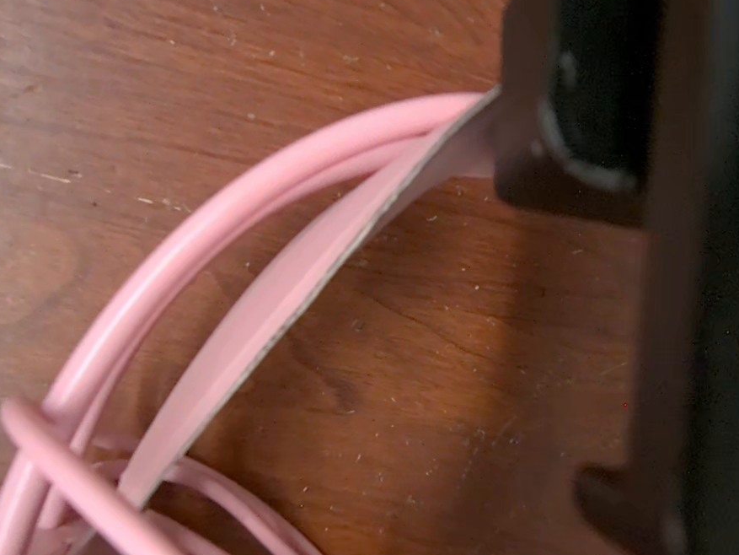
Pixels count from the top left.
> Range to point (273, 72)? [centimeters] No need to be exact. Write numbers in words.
fifteen centimetres
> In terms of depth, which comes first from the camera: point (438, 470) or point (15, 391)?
point (15, 391)
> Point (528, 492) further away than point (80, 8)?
yes
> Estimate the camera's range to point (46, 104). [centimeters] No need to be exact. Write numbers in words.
fourteen centimetres
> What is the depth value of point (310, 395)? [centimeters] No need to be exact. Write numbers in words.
fifteen centimetres
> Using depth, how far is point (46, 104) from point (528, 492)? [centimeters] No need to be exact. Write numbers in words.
sixteen centimetres
